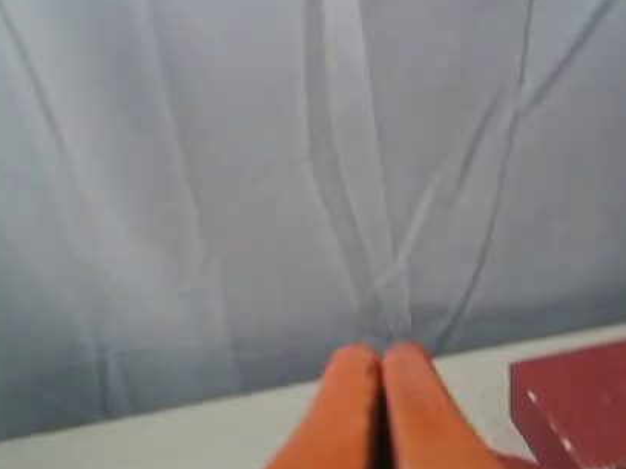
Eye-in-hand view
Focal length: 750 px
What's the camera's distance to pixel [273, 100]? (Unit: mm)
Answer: approx. 575 mm
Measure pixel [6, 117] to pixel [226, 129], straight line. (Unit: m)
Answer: approx. 0.153 m
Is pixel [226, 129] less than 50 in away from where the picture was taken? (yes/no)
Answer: yes
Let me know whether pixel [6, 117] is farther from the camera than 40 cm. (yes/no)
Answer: yes
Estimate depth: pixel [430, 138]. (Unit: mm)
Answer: approx. 604 mm
